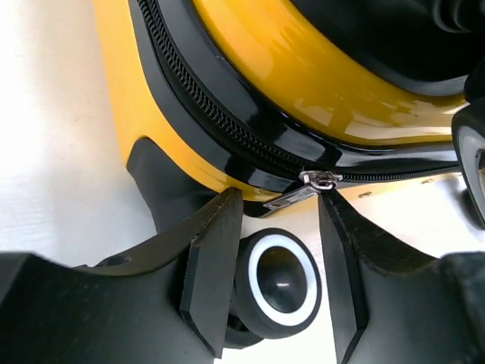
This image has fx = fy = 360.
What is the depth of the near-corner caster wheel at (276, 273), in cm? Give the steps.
Physical span ≈ 5.5 cm
Endpoints: (276, 229), (276, 338)
Span in the image = 338 - 229 = 109 px
Distance = focal length · physical span / span in the image = 360 · 5.5 / 109 = 18.2 cm
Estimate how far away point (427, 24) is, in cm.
8.5
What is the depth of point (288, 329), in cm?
17.6
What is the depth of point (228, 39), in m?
0.107
